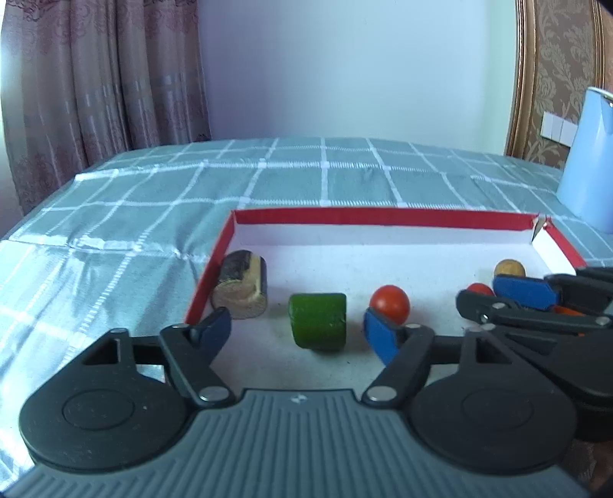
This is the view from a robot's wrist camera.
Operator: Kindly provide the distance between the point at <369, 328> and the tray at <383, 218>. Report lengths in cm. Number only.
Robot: 12.6
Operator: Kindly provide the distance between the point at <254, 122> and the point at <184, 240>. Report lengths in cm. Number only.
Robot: 100.1
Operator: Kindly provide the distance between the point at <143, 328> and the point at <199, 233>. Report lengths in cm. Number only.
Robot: 11.8
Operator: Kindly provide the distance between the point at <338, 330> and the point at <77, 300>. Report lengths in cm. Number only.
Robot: 21.5
